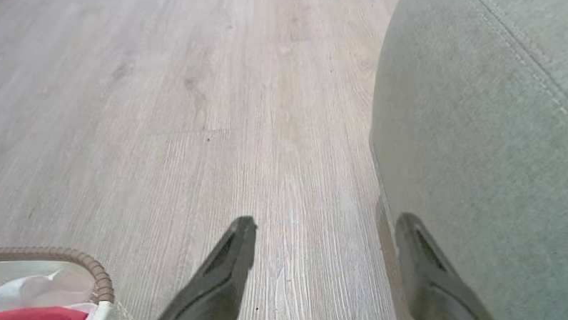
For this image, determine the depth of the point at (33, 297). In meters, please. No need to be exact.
Maybe 0.36 meters.
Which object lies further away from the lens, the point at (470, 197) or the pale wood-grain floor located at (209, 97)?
Farther: the pale wood-grain floor located at (209, 97)
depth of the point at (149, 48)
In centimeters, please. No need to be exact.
Its depth is about 91 centimeters.
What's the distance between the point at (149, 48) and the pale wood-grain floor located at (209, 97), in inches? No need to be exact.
Straight line: 11 inches.
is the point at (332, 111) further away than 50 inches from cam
no
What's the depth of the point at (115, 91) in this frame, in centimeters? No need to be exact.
80 centimeters or so.
